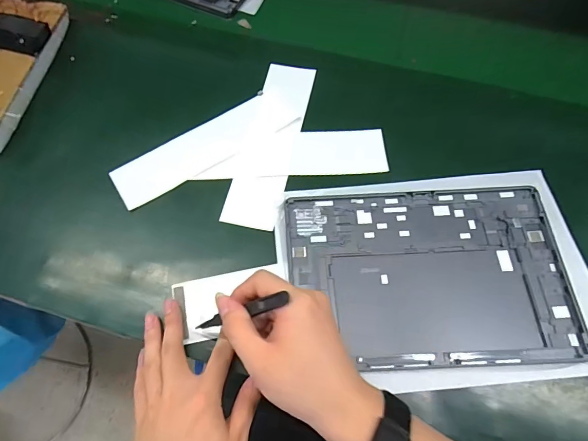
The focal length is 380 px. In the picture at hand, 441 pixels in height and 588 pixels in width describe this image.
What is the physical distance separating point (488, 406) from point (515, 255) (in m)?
0.141

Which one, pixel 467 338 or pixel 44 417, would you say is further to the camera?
pixel 44 417

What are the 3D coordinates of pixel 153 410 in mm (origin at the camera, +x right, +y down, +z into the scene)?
(-113, 152, 293)

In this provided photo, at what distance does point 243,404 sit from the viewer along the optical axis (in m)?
0.309

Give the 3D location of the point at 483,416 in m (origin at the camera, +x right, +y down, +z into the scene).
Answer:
(0.155, 0.162, 0.324)

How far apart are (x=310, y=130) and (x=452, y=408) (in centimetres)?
30.6

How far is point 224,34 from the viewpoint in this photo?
0.515 metres

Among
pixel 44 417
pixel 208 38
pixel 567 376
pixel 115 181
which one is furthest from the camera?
pixel 44 417

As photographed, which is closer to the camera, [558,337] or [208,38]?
[558,337]

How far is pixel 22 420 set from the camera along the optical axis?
90.2cm

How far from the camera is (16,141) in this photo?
0.414 m

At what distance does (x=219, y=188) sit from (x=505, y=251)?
29.0 cm

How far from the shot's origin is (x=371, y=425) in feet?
0.808

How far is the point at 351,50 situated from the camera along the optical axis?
53.5 centimetres

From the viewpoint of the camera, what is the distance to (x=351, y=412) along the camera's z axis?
0.247 meters

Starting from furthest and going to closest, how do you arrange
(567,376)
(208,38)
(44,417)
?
(44,417)
(208,38)
(567,376)

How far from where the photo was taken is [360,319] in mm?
350

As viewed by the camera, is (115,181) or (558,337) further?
(115,181)

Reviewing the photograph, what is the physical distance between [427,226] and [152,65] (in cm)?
42.3

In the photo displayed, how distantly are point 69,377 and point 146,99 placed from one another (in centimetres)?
81.4

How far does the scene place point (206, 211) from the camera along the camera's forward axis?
387 mm

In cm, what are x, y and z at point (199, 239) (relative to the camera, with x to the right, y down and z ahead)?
(-9.7, 1.9, 37.6)

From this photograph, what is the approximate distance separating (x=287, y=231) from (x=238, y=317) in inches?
4.99
